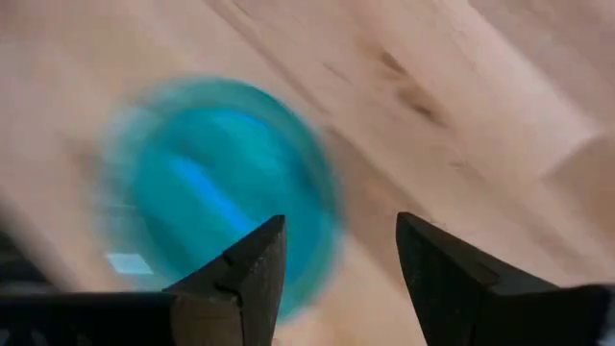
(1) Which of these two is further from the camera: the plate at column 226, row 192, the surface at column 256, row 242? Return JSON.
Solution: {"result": "plate at column 226, row 192"}
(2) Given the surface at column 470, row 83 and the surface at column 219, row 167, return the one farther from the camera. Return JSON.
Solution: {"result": "surface at column 219, row 167"}
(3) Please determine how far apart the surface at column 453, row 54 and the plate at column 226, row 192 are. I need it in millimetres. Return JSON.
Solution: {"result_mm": 149}
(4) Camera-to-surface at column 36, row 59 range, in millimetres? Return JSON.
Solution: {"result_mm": 207}
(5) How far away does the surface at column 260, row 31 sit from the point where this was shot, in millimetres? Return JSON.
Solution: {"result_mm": 176}
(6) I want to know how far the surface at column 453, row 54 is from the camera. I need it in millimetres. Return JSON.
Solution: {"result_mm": 159}
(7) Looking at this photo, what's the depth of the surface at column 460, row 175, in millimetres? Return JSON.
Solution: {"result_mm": 166}
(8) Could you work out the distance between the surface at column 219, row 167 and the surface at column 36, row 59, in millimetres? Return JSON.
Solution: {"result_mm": 148}
